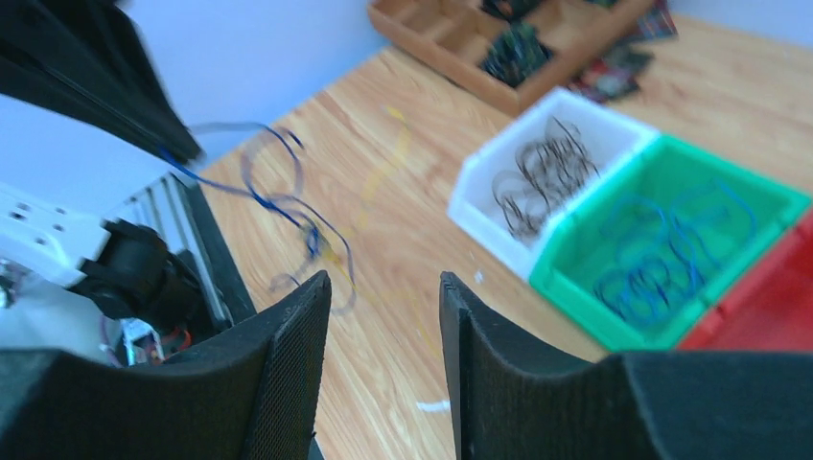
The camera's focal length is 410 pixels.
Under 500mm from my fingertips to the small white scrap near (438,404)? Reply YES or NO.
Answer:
YES.
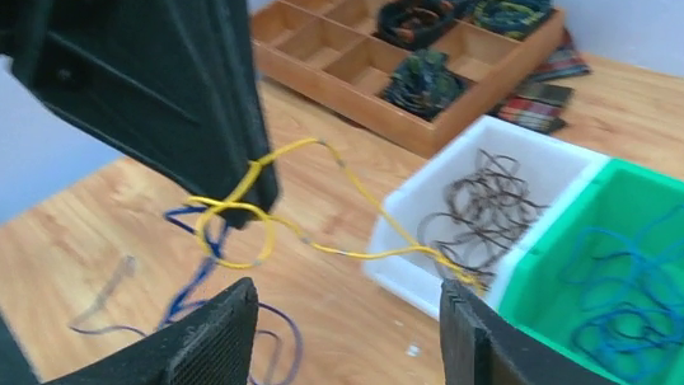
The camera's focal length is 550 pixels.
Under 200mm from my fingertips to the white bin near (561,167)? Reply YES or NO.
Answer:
NO.
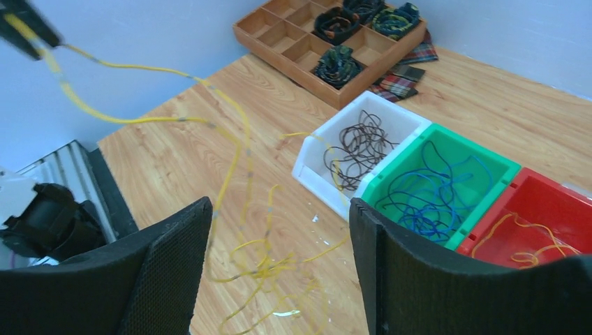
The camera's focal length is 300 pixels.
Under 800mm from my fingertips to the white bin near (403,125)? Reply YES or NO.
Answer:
YES.
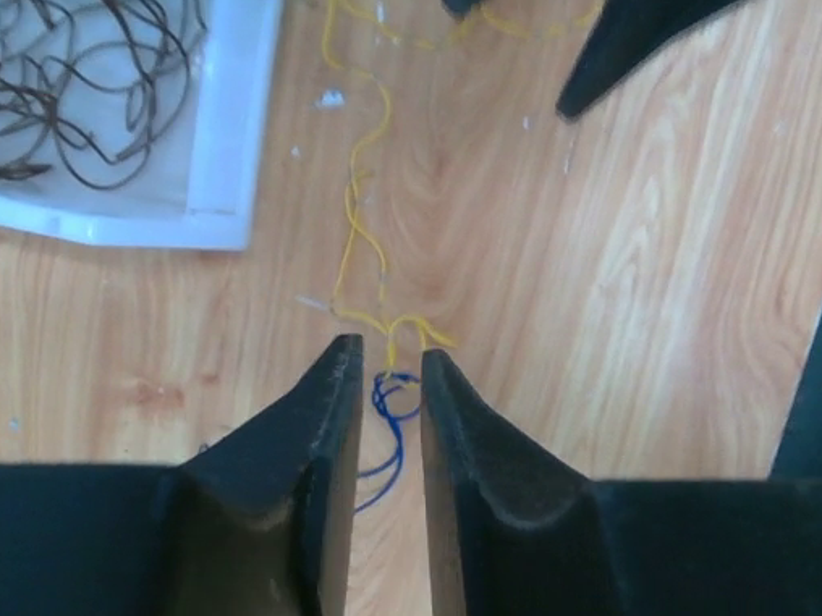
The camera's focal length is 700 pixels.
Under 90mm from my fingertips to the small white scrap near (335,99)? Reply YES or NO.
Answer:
NO.
